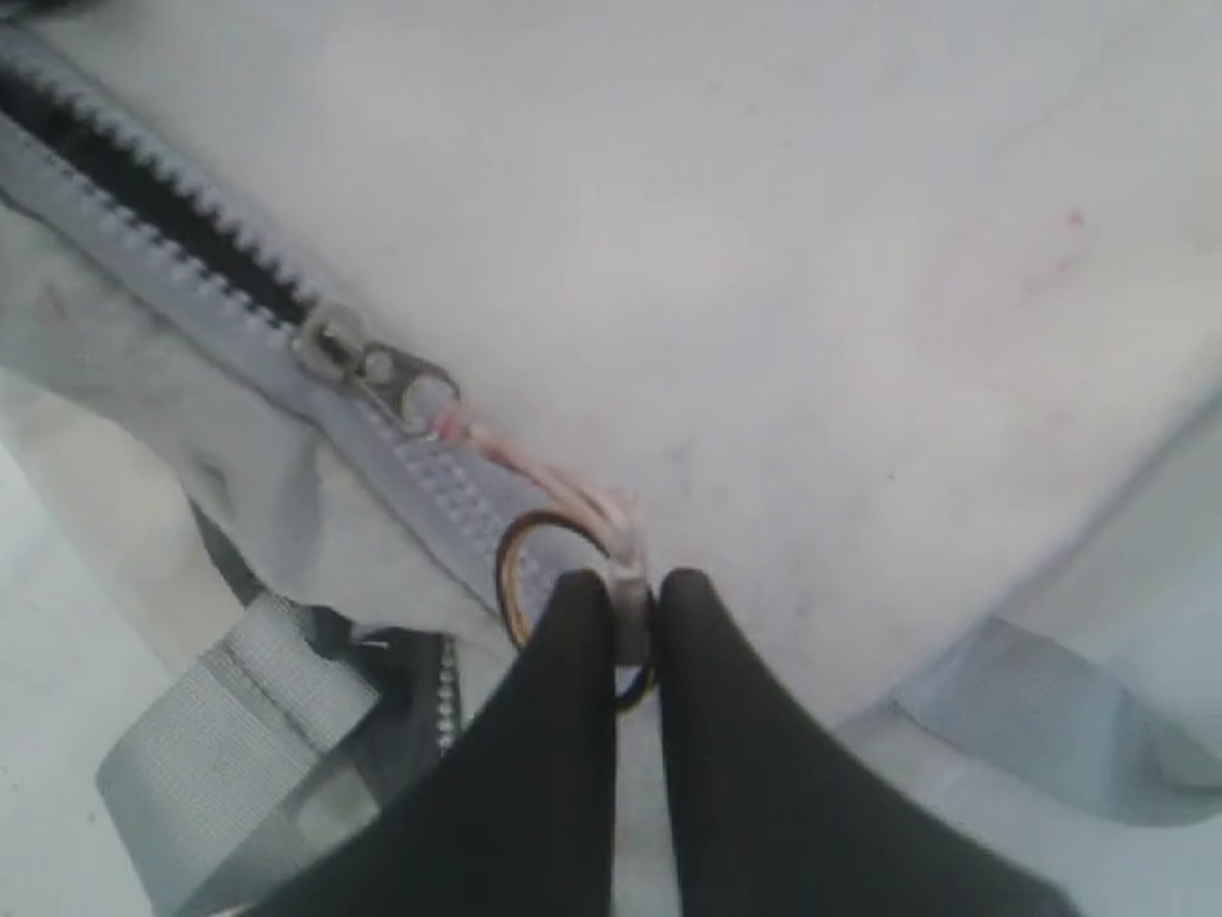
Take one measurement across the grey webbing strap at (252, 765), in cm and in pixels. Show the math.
Physical span ≈ 7.1 cm
Endpoints: (142, 880), (349, 666)
Apparent span = √((349 - 142)² + (880 - 666)²) = 298 px
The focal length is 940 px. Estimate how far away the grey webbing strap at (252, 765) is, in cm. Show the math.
Distance from the camera = focal length · physical span / apparent span = 940 · 7.1 / 298 = 22.4 cm
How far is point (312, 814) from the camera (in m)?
0.224
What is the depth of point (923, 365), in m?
0.221
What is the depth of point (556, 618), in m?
0.103
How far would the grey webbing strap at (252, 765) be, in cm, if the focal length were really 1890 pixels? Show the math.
Distance from the camera = focal length · physical span / apparent span = 1890 · 7.1 / 298 = 45.0 cm
